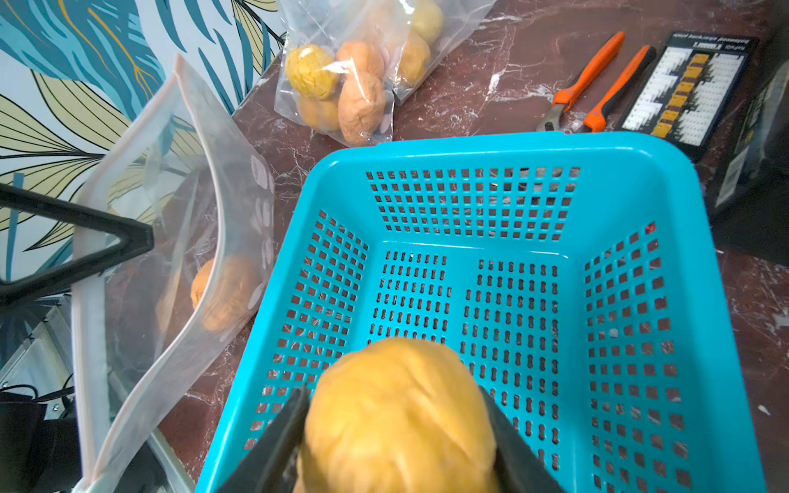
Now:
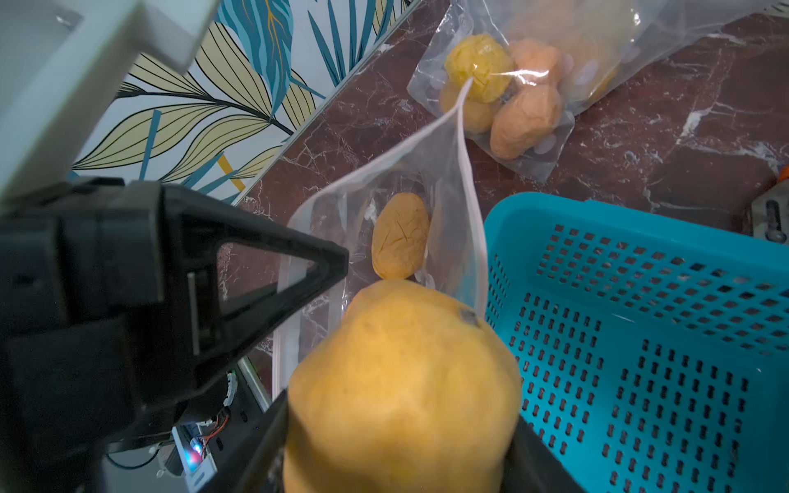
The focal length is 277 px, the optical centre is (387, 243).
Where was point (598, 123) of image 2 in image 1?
[430, 99]
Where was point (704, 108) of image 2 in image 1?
[501, 70]
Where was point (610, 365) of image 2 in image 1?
[456, 290]
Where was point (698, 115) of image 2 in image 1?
[497, 76]
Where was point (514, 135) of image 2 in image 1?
[349, 119]
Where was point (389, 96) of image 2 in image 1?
[266, 120]
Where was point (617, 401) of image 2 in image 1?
[465, 320]
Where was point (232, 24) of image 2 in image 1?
[94, 80]
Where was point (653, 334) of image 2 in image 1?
[485, 253]
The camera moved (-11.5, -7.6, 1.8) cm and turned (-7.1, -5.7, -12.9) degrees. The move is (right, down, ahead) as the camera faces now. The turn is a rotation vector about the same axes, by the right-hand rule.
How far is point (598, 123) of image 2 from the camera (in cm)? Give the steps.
Match in image 1: (430, 99)
Lens distortion: small, but non-square pixels can throw off triangulation
Depth by eye ≈ 33.7 cm
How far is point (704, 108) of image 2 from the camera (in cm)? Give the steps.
Match in image 1: (501, 70)
Lens distortion: small, but non-square pixels can throw off triangulation
Depth by eye ≈ 30.5 cm
